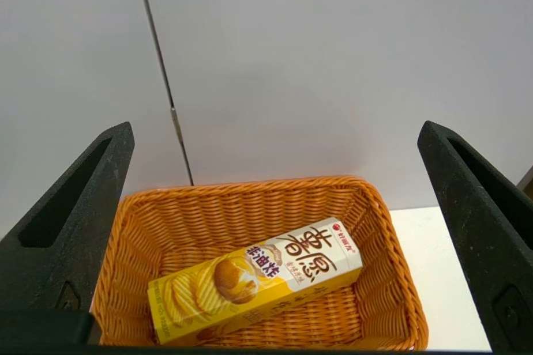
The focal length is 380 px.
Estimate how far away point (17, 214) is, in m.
0.456
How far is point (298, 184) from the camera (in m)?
0.432
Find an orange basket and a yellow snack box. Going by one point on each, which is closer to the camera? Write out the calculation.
Orange basket: pixel (181, 226), depth ≈ 45.9 cm
Yellow snack box: pixel (263, 279), depth ≈ 37.3 cm
Depths: 37.3 < 45.9
Closer to the camera: yellow snack box
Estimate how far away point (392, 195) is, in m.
0.489
